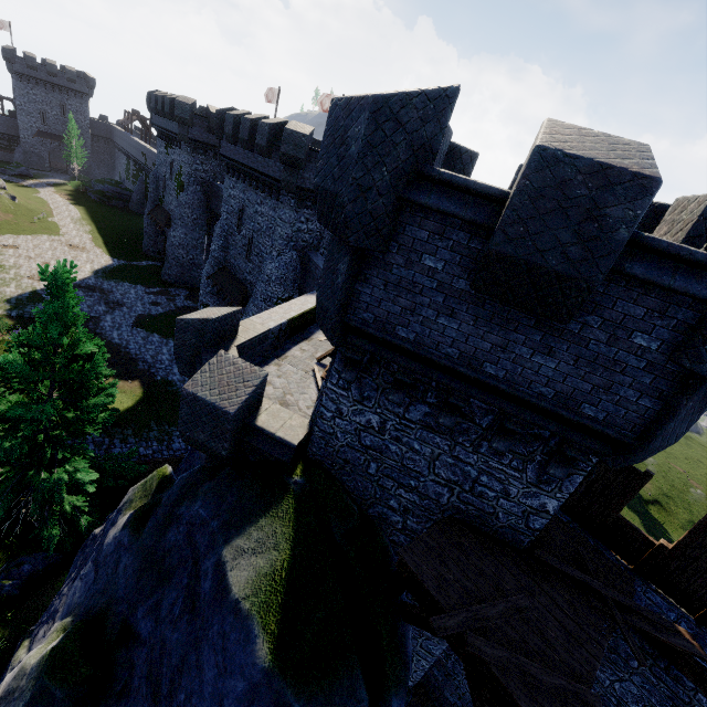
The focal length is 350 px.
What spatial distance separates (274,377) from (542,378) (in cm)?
848

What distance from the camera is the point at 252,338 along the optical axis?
1152 centimetres

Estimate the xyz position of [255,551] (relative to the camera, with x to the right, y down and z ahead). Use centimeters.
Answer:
(-186, 377, 672)

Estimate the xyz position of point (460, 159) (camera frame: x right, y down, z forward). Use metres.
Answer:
(2.78, -5.05, 9.21)

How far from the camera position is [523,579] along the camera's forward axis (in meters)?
6.44

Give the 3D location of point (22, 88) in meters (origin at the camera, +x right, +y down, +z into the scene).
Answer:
(-54.84, -43.85, 58.59)

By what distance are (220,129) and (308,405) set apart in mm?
24885

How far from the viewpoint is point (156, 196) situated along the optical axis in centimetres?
4119

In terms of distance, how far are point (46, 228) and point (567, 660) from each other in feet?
183

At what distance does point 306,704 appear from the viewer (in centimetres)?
539

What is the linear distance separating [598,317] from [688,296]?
934mm

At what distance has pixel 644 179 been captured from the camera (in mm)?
3746

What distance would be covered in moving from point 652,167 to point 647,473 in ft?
20.3

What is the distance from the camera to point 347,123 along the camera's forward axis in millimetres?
4727

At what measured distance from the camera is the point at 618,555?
25.5 ft

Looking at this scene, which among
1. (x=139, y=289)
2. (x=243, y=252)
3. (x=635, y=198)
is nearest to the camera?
(x=635, y=198)

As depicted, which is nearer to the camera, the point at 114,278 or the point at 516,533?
the point at 516,533

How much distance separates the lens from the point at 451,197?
16.1 feet

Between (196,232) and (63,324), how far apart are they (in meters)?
30.2

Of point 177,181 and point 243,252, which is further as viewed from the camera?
point 177,181

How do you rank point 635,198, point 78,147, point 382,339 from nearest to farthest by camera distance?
point 635,198
point 382,339
point 78,147

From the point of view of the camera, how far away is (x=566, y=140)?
4160 mm

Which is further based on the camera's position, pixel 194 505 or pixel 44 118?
pixel 44 118
